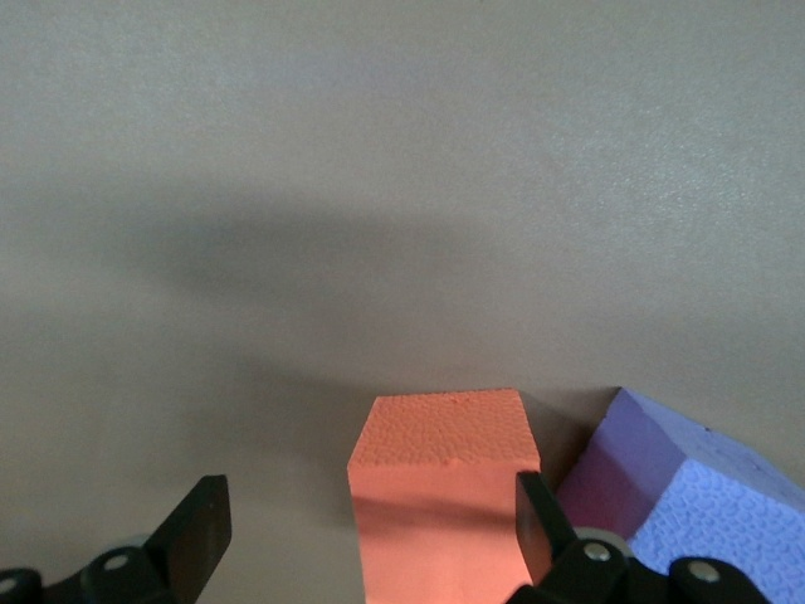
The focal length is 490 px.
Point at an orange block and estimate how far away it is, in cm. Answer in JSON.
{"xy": [437, 459], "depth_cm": 15.1}
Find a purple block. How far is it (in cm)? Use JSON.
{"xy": [660, 481], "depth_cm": 14.6}
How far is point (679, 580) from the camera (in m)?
0.09
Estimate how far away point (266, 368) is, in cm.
20.9
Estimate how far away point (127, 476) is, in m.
0.23
